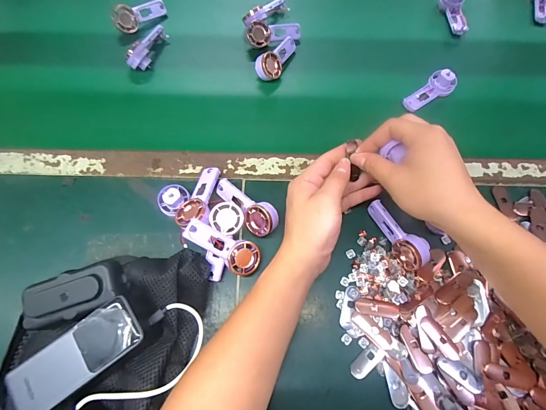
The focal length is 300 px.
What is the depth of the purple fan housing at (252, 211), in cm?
38.7
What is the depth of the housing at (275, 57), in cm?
49.0
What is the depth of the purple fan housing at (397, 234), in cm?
37.6
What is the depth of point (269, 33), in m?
0.490
